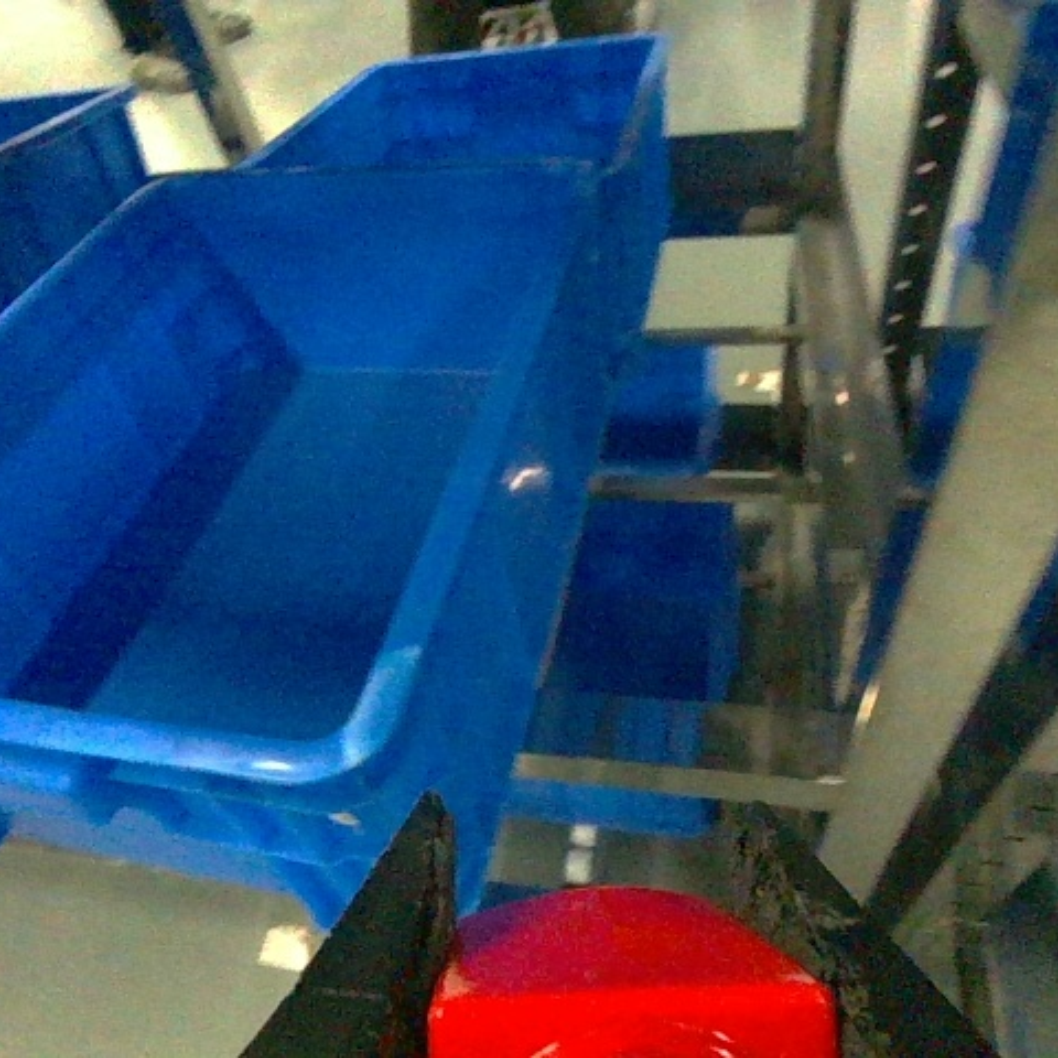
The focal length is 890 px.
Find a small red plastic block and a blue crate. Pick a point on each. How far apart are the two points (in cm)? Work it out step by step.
Small red plastic block: at (578, 970), depth ≈ 7.3 cm
Blue crate: at (65, 633), depth ≈ 54.6 cm
Offset in the image plane ≈ 28.2 cm
Depth offset = 54.6 - 7.3 = 47.3 cm
Distance = sqrt(offset in the image plane^2 + depth offset^2) = sqrt(28.2^2 + 47.3^2) = 55.1 cm
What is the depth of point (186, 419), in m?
0.654
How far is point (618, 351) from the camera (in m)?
0.648
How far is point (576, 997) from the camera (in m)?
0.069
